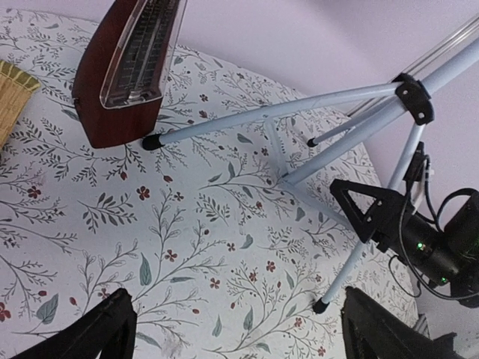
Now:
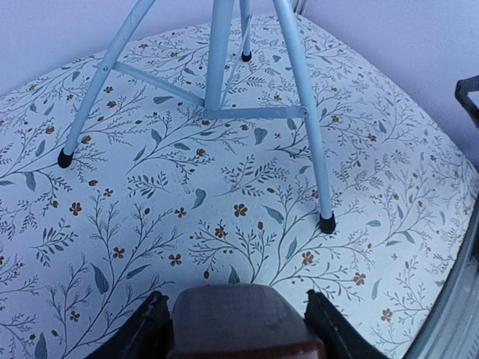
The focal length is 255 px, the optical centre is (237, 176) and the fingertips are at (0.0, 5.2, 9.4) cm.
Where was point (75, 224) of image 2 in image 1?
[138, 208]
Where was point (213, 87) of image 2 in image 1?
[306, 170]
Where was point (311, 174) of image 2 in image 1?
[320, 262]
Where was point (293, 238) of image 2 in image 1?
[294, 303]
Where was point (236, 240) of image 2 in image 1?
[261, 288]
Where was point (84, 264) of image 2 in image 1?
[134, 250]
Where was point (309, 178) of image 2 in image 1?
[318, 264]
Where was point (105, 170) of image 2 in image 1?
[182, 174]
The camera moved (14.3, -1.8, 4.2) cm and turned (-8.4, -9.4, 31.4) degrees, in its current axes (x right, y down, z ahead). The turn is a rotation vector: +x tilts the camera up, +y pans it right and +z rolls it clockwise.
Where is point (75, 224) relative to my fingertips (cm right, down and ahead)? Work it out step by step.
Same point in image 1: (138, 208)
Lens distortion: too large to triangulate
Depth ≈ 25.0 cm
Right of the camera ≈ -18.6 cm
Down from the camera ≈ 5.6 cm
Offset = (right, down, depth) − fingertips = (-18.6, 5.6, 25.0) − (0.0, 5.2, 9.4) = (-18.6, 0.4, 15.6) cm
Between the fingers? no
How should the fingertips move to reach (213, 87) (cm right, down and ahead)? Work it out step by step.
Same point in image 1: (306, 170)
Lens distortion: small
Corrected for the turn = (306, 170) rotated by (8.4, 9.4, -31.4) degrees = (329, 82)
Shift in x = 329 − 213 = 116 px
Pixels from centre = 329 − 237 = 92 px
Depth = (focal length × move right − pixels from centre × move ahead) / shift = (255 × 14.3 − 92 × 4.2) / 116 = (3646.5 − 386.4) / 116 = 3260.1 / 116 = 28.1 cm
Right of the camera ≈ -2.7 cm
Down from the camera ≈ -10.3 cm
Offset = (right, down, depth) − fingertips = (-2.7, -10.3, 28.1) − (0.0, 5.2, 9.4) = (-2.7, -15.5, 18.7) cm
Between the fingers? no
